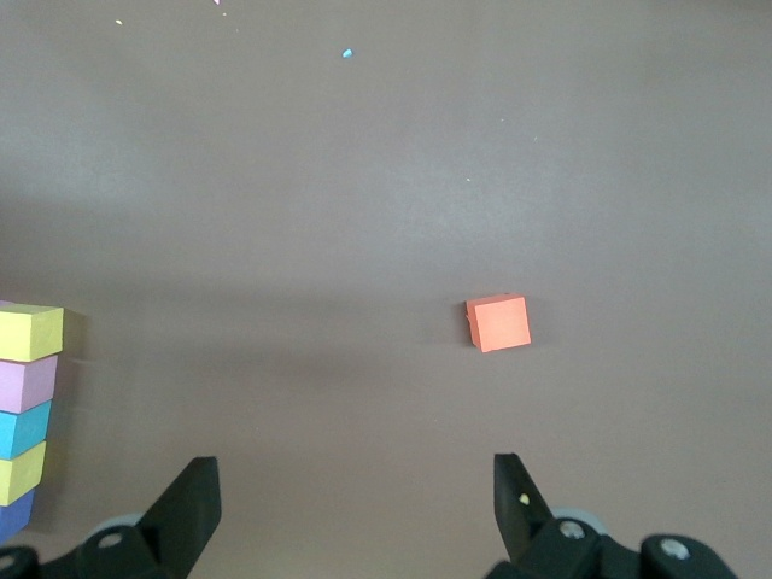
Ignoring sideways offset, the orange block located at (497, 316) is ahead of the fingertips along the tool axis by 40 cm.
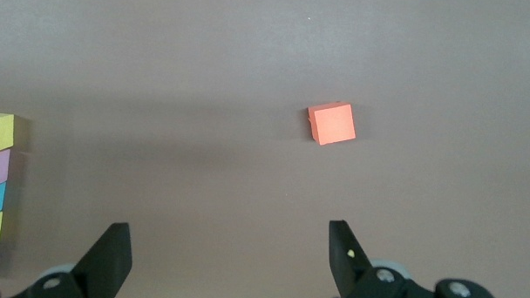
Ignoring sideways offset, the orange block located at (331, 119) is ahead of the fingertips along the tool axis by 39 cm.
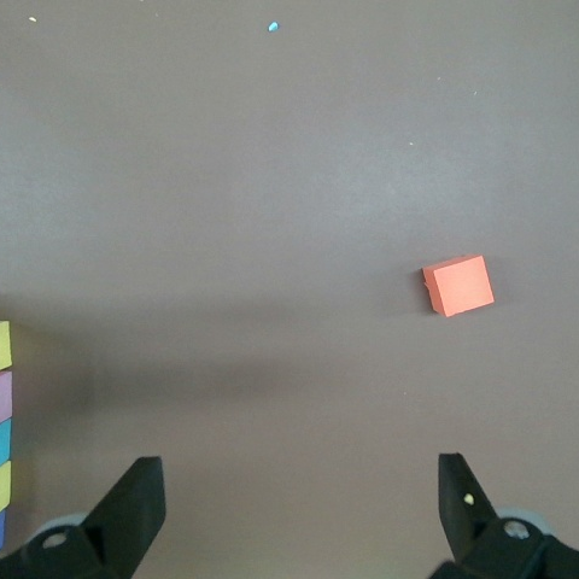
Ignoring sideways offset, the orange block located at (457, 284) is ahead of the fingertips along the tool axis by 39 cm.
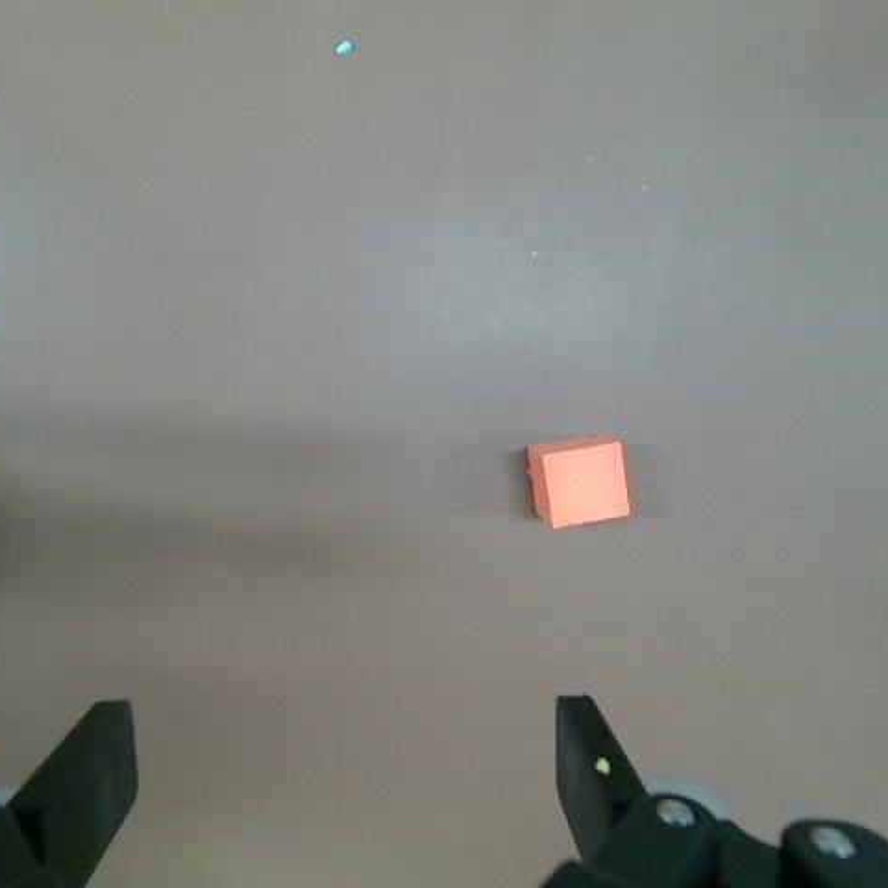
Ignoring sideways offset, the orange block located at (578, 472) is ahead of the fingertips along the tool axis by 38 cm.
